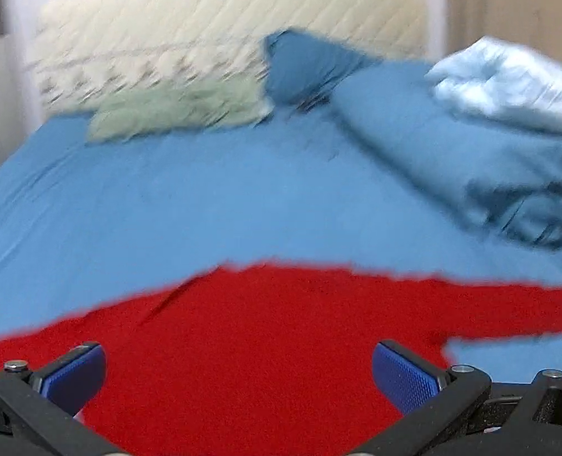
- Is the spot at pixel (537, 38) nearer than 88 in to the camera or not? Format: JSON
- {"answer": true}
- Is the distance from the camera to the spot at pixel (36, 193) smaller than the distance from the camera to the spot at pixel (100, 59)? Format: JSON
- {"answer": true}
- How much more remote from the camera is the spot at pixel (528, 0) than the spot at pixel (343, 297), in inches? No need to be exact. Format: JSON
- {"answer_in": 16}
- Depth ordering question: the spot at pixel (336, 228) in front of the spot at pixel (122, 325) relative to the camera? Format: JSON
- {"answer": false}
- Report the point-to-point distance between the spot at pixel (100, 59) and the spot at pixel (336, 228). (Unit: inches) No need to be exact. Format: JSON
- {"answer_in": 53}
